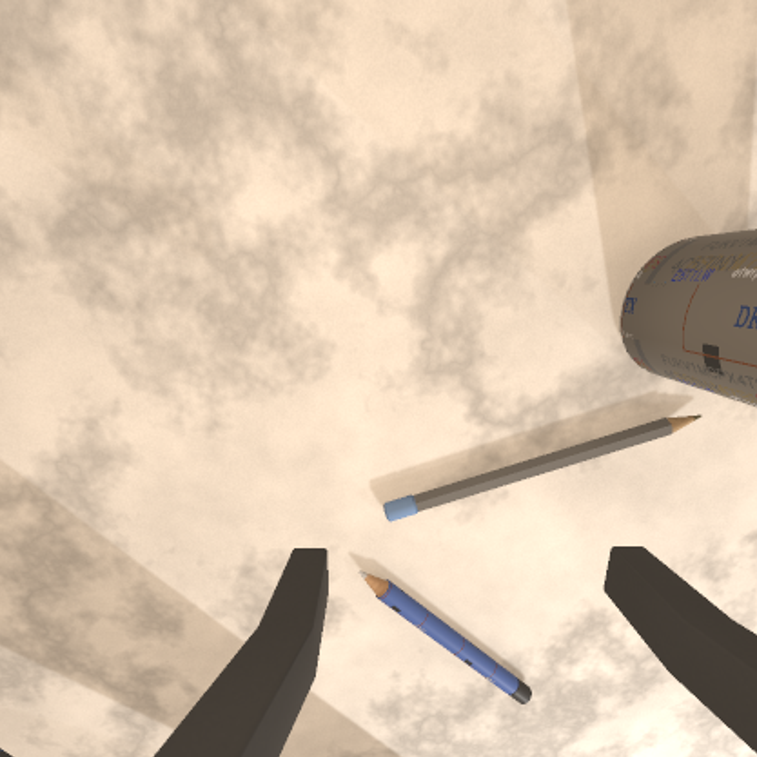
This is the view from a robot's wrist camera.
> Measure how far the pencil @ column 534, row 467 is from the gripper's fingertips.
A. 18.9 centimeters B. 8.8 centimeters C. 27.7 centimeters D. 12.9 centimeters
B
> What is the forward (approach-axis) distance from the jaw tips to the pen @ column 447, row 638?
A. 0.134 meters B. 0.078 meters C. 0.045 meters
B
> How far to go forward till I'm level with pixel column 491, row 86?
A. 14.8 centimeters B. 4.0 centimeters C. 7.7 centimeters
C
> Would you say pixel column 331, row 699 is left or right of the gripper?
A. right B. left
B
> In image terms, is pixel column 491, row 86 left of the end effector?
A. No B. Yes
A
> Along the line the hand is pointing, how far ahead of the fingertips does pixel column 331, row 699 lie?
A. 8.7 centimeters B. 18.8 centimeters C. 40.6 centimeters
A
